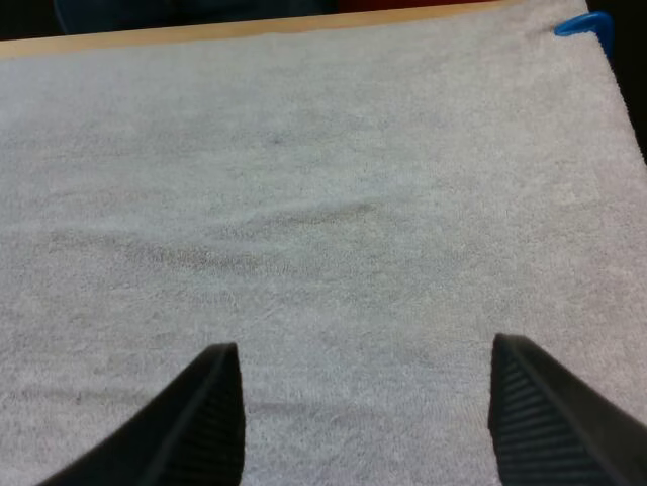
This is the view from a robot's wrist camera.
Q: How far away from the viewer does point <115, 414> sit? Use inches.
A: 15.1 in
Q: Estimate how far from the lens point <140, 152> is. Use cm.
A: 57.4 cm
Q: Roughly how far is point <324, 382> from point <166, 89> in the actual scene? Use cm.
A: 40.1 cm
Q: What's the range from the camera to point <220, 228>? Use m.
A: 0.488 m
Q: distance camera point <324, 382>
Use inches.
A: 14.9 in
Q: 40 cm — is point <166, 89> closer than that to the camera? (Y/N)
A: N
